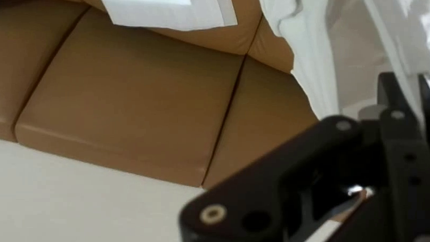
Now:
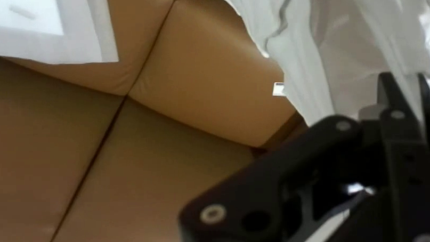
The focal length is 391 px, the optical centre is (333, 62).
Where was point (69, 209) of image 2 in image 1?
[214, 153]
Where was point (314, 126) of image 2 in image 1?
on the gripper
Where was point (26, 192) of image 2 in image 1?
[181, 139]
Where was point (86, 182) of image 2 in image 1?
[224, 130]
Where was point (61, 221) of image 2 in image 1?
[210, 163]
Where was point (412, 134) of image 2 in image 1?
on the gripper
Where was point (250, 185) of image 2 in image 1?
on the gripper
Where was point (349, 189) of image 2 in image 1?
moved
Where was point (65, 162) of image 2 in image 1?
[207, 114]
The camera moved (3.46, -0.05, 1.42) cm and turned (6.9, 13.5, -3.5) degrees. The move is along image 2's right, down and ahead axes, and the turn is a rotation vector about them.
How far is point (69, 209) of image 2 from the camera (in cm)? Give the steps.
Match in image 1: (214, 153)
Lens distortion: small
Corrected for the turn = (214, 153) rotated by (-6.9, -13.5, 3.5) degrees = (88, 206)
Parallax in x = 88 − 69 = 19 px
Pixels from centre = 88 − 333 = -245 px
Depth = (focal length × move right − pixels from centre × move ahead) / parallax = (391 × 3.46 − (-245) × 1.42) / 19 = (1352.86 − (-347.9)) / 19 = 1700.76 / 19 = 89.5 cm
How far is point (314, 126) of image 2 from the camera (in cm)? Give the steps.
Match in image 1: it moves with the camera, so can't triangulate
Depth ≈ 12.2 cm
